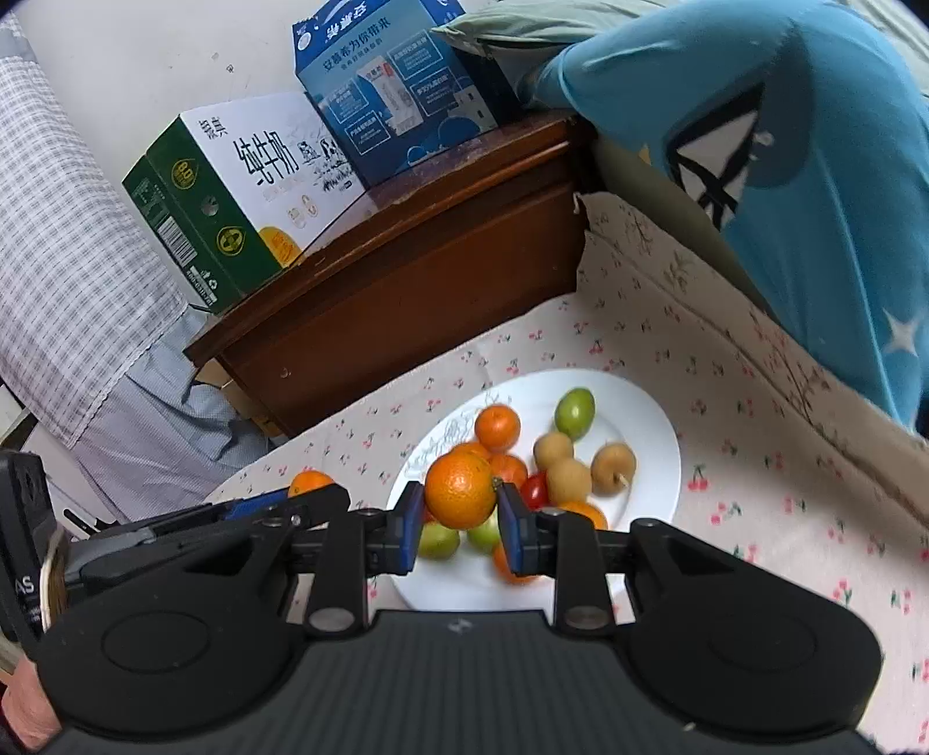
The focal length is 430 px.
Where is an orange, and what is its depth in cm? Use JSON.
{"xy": [459, 481], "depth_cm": 14.4}
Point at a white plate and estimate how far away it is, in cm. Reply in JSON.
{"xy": [463, 583], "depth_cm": 24.4}
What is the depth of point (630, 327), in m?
0.34
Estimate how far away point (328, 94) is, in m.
0.51
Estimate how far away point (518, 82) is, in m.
0.47
